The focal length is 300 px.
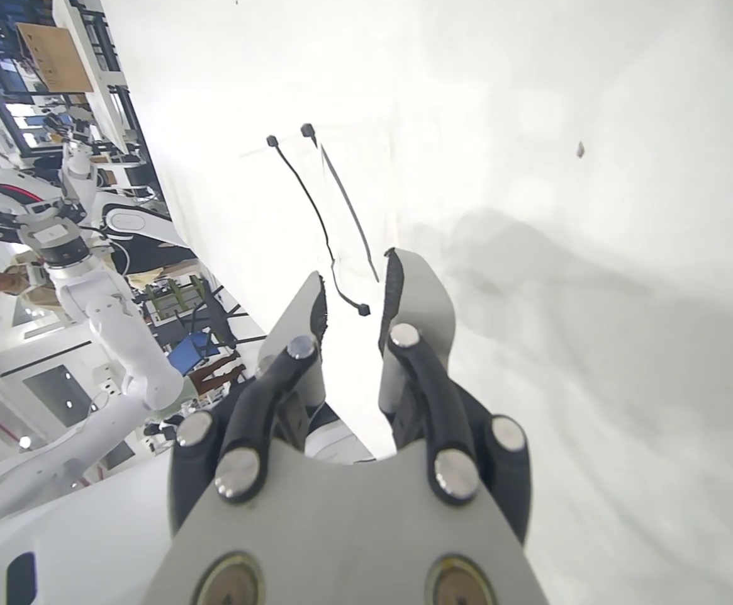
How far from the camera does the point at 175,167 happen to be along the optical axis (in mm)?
460

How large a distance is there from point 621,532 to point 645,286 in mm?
117

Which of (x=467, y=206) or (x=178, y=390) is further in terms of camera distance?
(x=178, y=390)

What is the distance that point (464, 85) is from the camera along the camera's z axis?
0.333 feet

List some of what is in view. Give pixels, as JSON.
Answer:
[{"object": "straighter zip tie", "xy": [346, 203]}]

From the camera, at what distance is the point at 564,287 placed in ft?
0.36

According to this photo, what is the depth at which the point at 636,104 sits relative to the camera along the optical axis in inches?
2.96

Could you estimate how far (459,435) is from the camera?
6.5 cm

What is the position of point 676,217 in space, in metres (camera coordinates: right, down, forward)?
(0.087, -0.024, 0.080)

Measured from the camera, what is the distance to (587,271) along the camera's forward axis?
0.10 m

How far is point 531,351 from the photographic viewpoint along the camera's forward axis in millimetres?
130

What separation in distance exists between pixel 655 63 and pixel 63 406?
659.7 centimetres

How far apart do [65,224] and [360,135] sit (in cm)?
60.1

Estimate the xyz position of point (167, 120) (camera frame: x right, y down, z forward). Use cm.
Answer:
(-29.7, -27.5, 39.0)

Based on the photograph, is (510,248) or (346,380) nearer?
(510,248)

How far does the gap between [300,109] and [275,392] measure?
179 mm

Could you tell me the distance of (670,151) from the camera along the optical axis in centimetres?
7.5

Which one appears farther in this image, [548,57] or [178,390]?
[178,390]
